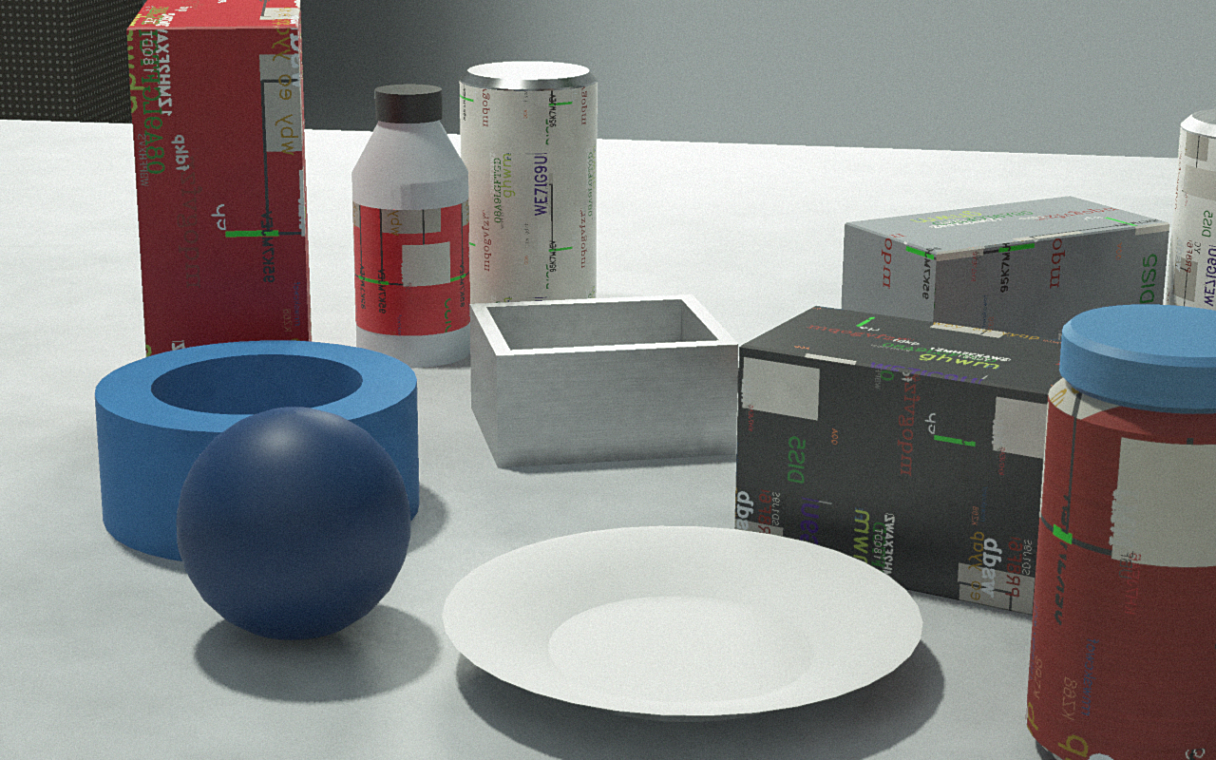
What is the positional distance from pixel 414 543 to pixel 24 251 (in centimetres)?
51.5

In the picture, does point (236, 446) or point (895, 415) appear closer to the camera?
point (236, 446)

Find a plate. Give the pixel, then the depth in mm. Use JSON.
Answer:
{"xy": [682, 621], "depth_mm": 662}

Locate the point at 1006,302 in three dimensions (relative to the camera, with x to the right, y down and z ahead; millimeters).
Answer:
(164, -32, 863)

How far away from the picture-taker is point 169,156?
0.81m

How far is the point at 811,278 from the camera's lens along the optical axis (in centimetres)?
111.5

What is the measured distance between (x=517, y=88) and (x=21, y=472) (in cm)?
30.0

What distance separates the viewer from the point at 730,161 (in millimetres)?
1437

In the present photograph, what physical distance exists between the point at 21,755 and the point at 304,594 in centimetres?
9.3

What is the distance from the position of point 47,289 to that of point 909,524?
55.9 cm

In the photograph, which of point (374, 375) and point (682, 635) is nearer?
point (682, 635)

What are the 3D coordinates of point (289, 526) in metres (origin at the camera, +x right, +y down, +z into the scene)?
(-0.094, 0.043, 0.617)

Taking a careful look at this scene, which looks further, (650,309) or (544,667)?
(650,309)

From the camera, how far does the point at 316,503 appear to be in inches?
24.40

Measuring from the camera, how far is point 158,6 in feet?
2.82

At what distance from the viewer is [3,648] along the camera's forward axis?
64.9cm

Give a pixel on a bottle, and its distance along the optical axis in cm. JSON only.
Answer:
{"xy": [411, 233], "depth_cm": 93.0}

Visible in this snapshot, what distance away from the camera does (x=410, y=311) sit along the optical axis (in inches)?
37.03

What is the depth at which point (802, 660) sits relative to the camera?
63.4 cm
